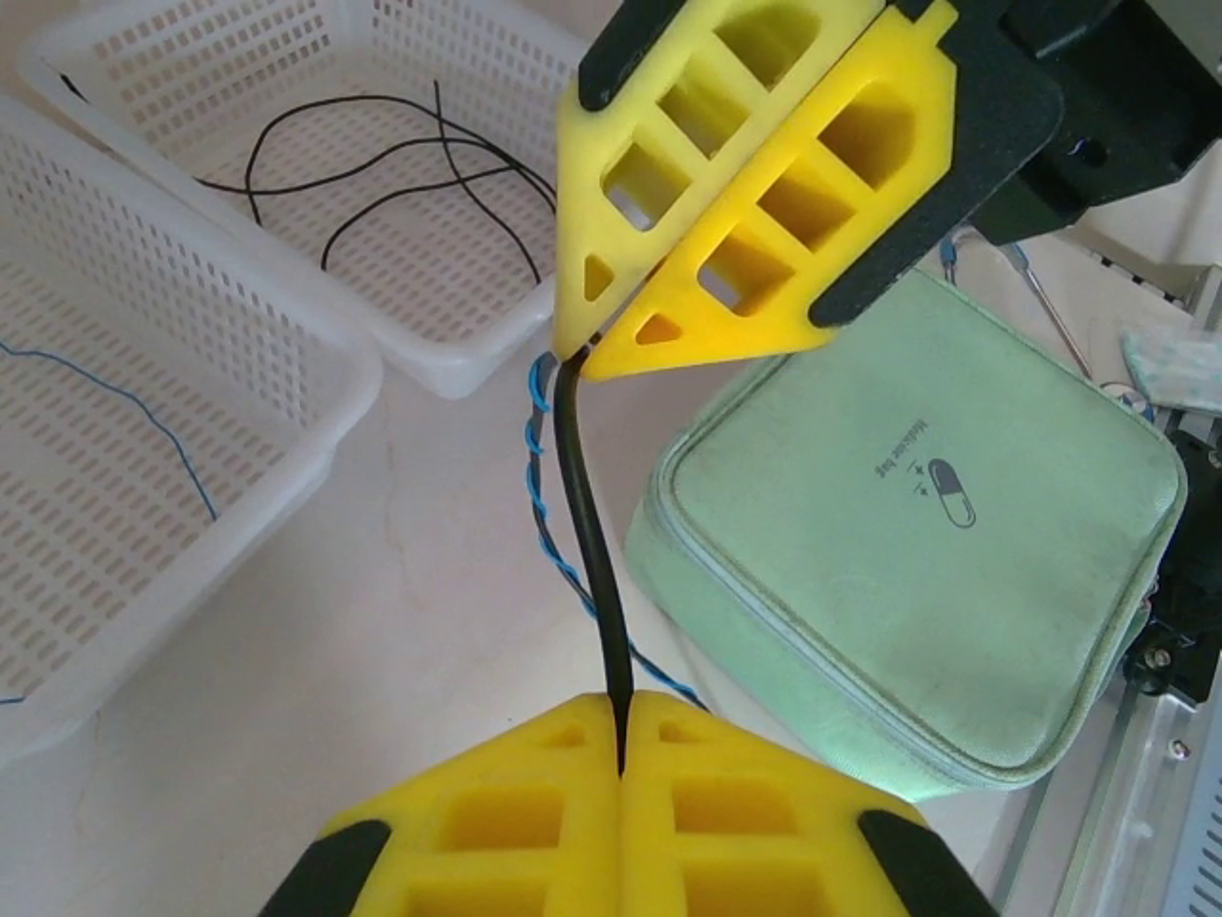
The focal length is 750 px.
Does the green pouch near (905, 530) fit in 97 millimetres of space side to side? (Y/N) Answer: N.
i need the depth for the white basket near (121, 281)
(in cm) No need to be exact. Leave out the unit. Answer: 44
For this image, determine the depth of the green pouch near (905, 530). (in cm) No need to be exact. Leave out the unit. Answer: 38
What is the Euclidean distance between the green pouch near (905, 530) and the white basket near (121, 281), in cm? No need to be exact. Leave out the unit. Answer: 46
